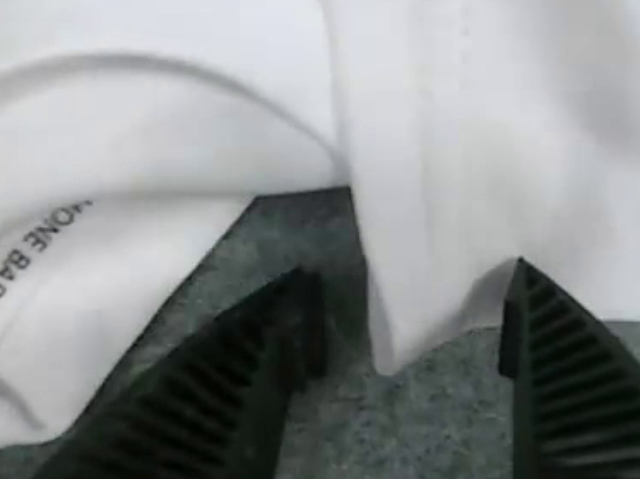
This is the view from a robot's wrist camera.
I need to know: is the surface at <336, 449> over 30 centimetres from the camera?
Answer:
No
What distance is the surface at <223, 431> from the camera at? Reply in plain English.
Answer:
In this image, the depth of the surface at <223, 431> is roughly 10 centimetres.
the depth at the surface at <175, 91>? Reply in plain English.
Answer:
The surface at <175, 91> appears at a camera distance of 12 centimetres.
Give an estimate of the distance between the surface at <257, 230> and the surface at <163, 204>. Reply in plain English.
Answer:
The surface at <257, 230> and the surface at <163, 204> sit about 2 centimetres from each other.
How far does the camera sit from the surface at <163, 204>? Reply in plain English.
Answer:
The depth of the surface at <163, 204> is 13 centimetres.
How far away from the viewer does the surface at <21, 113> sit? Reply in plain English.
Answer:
From the viewpoint of this photo, the surface at <21, 113> is 12 centimetres away.
